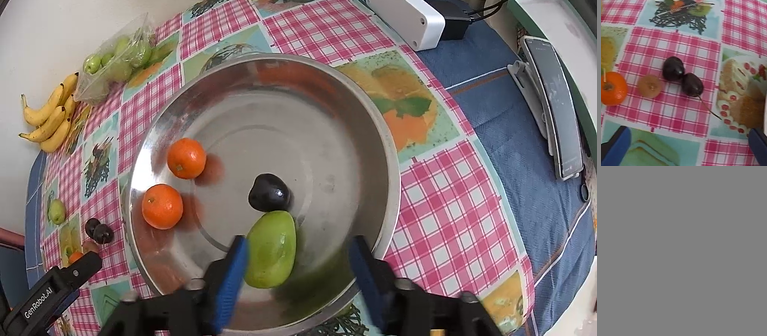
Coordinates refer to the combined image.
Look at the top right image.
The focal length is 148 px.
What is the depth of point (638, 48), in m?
0.18
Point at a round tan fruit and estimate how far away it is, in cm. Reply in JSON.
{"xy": [650, 86], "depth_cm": 14.8}
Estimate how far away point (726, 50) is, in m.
0.19
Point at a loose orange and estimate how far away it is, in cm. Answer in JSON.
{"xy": [611, 88], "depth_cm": 13.4}
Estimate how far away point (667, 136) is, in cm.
15.7
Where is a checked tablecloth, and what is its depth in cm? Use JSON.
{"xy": [661, 49], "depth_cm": 18.3}
